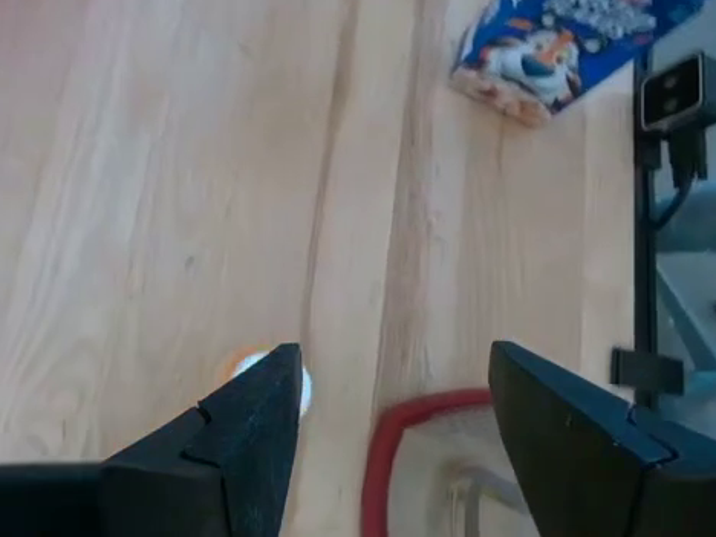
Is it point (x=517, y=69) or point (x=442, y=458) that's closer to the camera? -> Point (x=442, y=458)
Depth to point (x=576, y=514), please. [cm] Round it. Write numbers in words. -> Seven centimetres
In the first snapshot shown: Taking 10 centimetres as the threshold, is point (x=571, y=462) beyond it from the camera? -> No
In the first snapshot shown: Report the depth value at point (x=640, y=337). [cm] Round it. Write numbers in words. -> Thirty-four centimetres
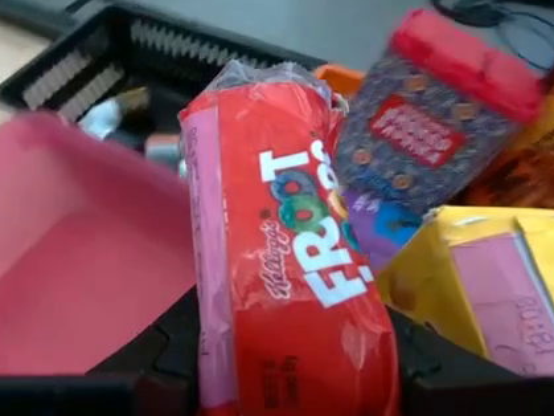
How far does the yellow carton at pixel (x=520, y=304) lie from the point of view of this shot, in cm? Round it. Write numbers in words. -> Nine centimetres
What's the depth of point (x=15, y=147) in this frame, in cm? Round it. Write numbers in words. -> Twenty centimetres
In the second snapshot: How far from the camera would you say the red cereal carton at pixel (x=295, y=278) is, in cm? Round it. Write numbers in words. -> Six centimetres
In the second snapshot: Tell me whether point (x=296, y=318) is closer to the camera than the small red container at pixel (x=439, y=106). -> Yes
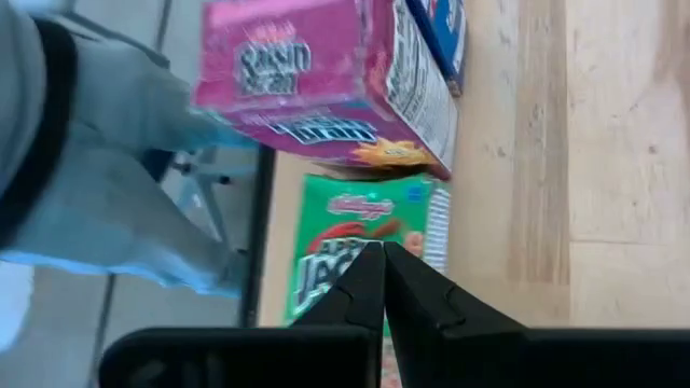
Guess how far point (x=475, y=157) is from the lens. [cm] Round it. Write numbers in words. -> Nineteen centimetres
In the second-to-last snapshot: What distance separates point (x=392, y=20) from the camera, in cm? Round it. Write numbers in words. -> One hundred eighty-five centimetres
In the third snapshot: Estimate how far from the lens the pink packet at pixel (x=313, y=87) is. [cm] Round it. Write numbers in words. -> Eleven centimetres
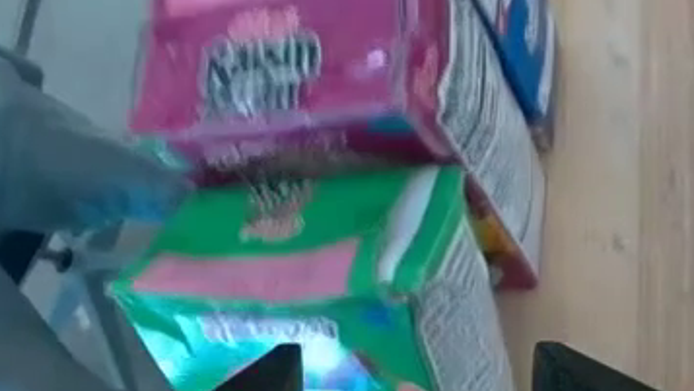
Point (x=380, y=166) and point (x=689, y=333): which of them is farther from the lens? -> Point (x=689, y=333)
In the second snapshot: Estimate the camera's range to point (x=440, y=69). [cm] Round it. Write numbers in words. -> Seventeen centimetres
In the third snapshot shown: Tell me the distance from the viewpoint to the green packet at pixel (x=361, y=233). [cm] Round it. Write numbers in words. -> Seventeen centimetres
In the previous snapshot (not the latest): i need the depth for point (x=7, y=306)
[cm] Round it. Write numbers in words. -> One hundred seventy centimetres
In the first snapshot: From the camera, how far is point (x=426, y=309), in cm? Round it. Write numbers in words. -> Twenty-nine centimetres
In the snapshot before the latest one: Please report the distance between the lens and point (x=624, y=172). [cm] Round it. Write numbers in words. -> Sixteen centimetres
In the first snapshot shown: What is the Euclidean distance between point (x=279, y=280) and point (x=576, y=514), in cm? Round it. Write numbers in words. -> Twenty-one centimetres
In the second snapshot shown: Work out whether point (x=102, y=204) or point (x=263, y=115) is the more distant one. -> Point (x=102, y=204)
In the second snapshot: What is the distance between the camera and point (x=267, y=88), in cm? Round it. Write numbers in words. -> Eight centimetres
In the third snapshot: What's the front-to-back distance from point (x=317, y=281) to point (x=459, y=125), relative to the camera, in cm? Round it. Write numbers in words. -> Three centimetres
